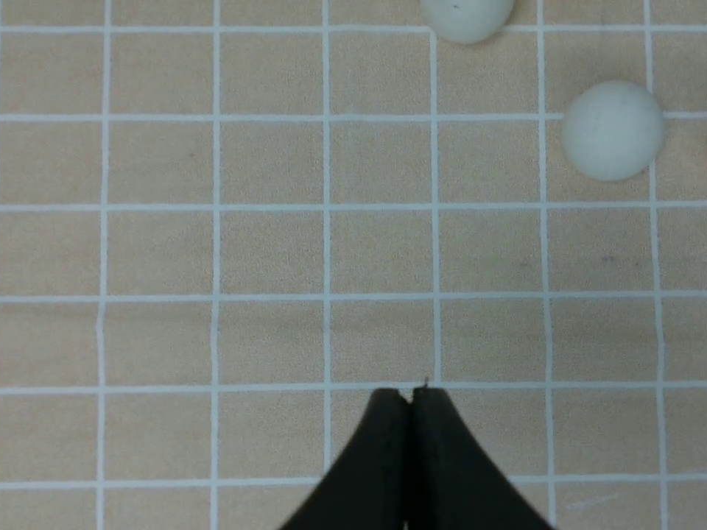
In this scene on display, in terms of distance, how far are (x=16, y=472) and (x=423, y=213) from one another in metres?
0.20

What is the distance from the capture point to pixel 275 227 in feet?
0.96

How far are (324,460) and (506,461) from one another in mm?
78

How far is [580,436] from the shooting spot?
0.28 meters

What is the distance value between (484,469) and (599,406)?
215 millimetres

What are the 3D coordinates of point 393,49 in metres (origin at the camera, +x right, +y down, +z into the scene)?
(0.018, -0.095, 0.295)

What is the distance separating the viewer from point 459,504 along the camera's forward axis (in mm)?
78

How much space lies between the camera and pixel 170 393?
0.29m

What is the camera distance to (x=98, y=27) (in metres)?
0.30

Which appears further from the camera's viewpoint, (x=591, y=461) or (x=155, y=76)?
(x=155, y=76)

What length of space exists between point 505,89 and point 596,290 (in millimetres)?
97

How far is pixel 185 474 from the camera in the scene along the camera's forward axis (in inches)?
11.23

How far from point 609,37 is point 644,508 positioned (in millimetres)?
205

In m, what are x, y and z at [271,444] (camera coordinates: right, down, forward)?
(-0.035, 0.077, 0.285)

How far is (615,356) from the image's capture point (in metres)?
0.28

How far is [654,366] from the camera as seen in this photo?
279 millimetres

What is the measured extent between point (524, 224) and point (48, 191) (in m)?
0.21

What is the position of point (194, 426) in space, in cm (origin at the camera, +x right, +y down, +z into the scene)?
(-6.7, 6.9, 28.7)

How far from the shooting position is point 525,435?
280mm
